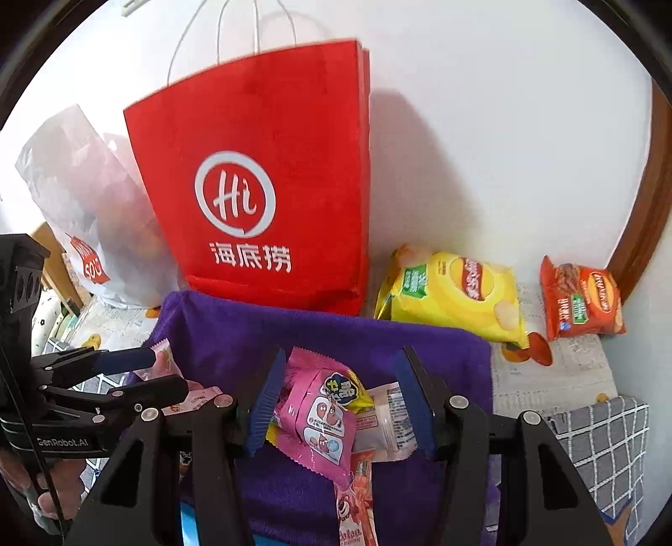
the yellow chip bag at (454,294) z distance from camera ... 0.268 metres
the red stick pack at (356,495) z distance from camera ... 0.131 metres
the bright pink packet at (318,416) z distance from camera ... 0.152 metres
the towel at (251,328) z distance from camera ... 0.269 metres
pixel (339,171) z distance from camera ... 0.173 metres
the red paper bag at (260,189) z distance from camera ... 0.195 metres
